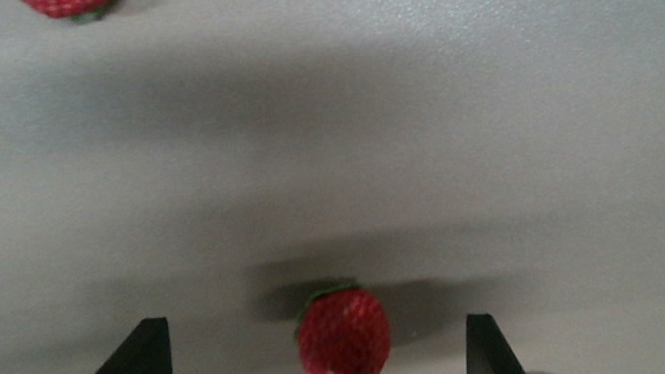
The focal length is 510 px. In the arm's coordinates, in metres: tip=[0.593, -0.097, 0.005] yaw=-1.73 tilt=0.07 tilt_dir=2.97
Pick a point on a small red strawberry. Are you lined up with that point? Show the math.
Small red strawberry: pixel (344, 326)
Going straight down, the gripper lands at: (319, 326)
Offset right in the image ≈ 0.008 m
Offset up in the image ≈ 0.003 m
Image right, in the arm's axes = (cos(yaw), sin(yaw)) = (cos(-1.73), sin(-1.73)) = (-0.159, -0.987)
Image up, in the arm's axes = (-sin(yaw), cos(yaw)) = (0.987, -0.159)
Move = offset right × image right + offset up × image up = 0.008 × (-0.159, -0.987) + 0.003 × (0.987, -0.159) = (0.002, -0.008) m
Goal = tip + move = (0.593, -0.097) + (0.002, -0.008) = (0.595, -0.105) m
Length of the move = √(0.002² + (-0.008)²) = 0.008 m
Lined up (within 0.02 m)? 0.008 < 0.02, so yes
